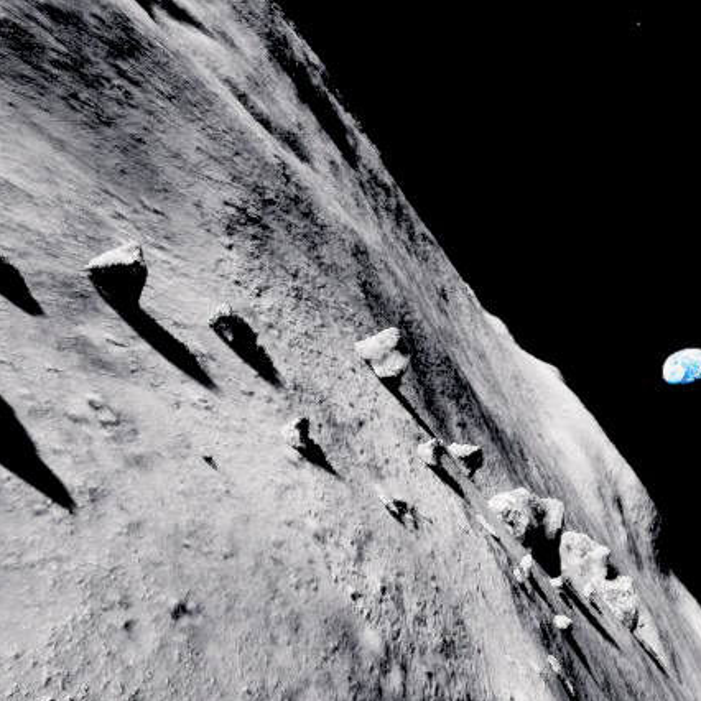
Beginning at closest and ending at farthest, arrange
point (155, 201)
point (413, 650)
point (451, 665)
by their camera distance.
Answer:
point (413, 650) < point (451, 665) < point (155, 201)

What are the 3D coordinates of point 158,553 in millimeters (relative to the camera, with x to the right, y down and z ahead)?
(-3977, 4219, 10683)

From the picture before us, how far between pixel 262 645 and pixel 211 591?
1624 millimetres

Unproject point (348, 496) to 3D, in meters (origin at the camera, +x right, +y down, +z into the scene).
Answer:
(-0.14, 6.95, 24.64)

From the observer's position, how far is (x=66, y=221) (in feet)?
77.7

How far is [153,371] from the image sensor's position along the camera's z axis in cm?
1845

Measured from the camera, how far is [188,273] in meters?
33.8

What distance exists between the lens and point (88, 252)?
74.2ft

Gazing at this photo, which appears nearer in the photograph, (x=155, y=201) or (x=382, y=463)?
(x=382, y=463)

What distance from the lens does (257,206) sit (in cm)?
5796

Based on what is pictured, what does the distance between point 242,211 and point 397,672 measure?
45552 millimetres

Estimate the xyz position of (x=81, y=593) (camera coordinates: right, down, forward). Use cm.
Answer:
(-442, 399, 843)

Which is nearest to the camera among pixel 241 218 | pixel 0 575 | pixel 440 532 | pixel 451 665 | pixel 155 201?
pixel 0 575

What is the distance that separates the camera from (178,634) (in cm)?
947

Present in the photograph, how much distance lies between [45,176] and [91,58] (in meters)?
21.5

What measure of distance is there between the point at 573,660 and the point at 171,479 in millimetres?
40840

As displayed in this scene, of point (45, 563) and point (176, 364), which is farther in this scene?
point (176, 364)

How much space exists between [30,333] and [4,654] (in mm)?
9151

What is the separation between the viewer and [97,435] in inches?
487

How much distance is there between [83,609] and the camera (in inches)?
323

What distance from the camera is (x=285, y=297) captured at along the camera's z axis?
4766 centimetres

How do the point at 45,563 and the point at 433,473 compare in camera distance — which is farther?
the point at 433,473

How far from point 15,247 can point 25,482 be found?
36.6ft
